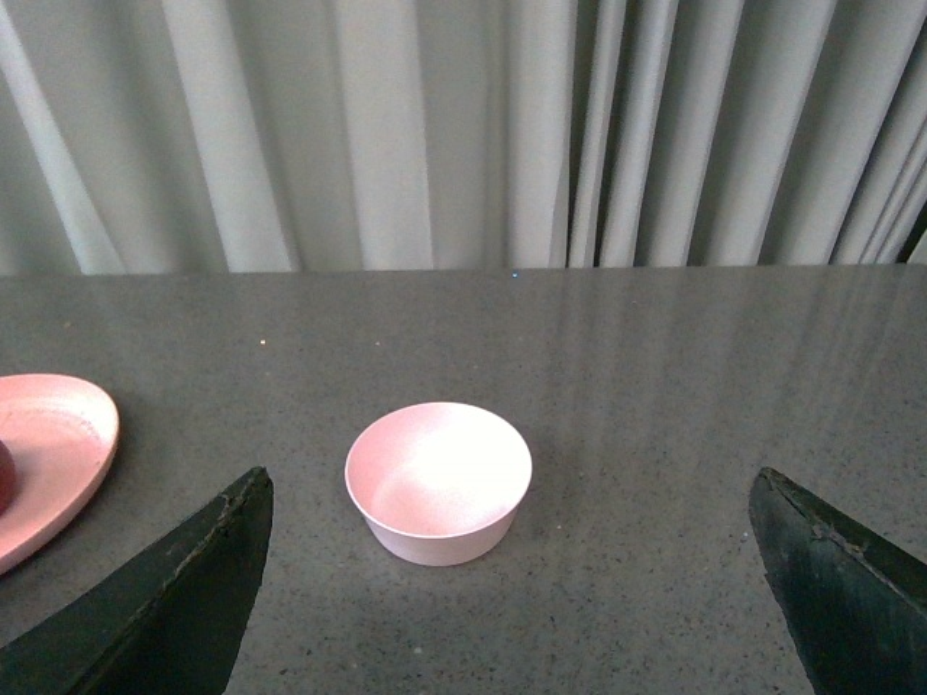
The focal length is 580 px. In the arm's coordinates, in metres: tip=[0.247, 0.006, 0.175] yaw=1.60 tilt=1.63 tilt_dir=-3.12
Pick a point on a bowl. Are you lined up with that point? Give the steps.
Bowl: pixel (438, 481)
Spot straight below the gripper: below the picture
Offset right in the picture: about -0.032 m
Offset up in the picture: about 0.260 m
Picture right, in the arm's axes = (cos(yaw), sin(yaw)) = (cos(1.60), sin(1.60)) = (-0.029, 1.000)
Picture up, in the arm's axes = (-sin(yaw), cos(yaw)) = (-1.000, -0.029)
Move = offset right * picture right + offset up * picture up = -0.032 * (-0.029, 1.000) + 0.260 * (-1.000, -0.029) = (-0.259, -0.040) m
Target = tip + move = (0.247, 0.006) + (-0.259, -0.040) = (-0.012, -0.034) m
Distance to move = sqrt((-0.259)^2 + (-0.040)^2) = 0.262 m
Lined up (within 0.02 m)? 0.262 >= 0.02, so no
